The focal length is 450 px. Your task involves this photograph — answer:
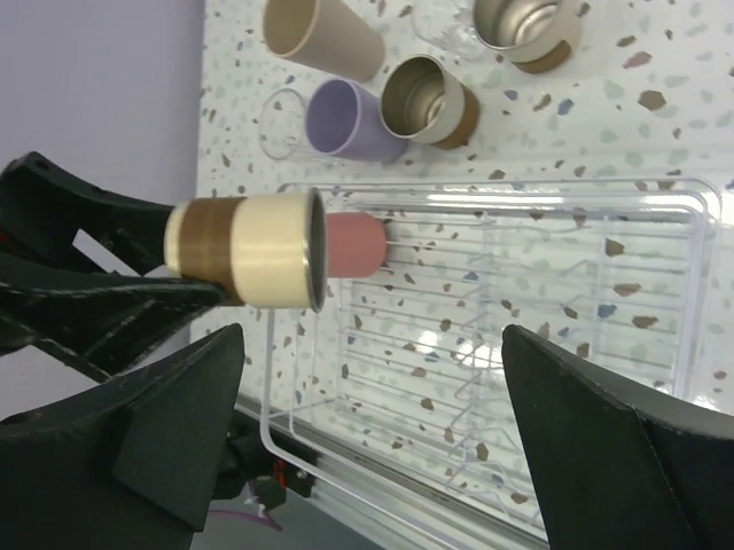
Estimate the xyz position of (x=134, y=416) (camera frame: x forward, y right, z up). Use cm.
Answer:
(8.2, -4.4, -2.5)

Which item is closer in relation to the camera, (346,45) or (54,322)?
(54,322)

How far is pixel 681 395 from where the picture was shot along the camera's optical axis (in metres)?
0.371

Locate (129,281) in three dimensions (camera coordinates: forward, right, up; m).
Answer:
(0.238, -0.131, 0.000)

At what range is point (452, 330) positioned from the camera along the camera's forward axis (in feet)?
1.637

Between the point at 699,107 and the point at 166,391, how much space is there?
43.5 centimetres

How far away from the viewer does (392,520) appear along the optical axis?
550 mm

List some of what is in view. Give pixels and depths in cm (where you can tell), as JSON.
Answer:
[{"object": "clear cup", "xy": [278, 125]}, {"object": "beige cup", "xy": [323, 39], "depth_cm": 46.0}, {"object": "lavender cup", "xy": [350, 120]}]

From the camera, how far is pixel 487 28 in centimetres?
40.0

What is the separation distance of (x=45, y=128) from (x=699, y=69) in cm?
79.2

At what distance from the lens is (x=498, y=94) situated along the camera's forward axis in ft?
1.509

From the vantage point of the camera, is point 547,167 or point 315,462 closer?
point 547,167

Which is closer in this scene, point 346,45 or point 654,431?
point 654,431

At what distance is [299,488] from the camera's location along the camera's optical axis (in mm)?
639

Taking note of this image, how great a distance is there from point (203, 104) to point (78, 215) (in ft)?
1.898

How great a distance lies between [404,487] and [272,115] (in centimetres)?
54.8

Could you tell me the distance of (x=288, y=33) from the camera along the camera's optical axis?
19.72 inches

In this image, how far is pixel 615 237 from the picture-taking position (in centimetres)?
39.8
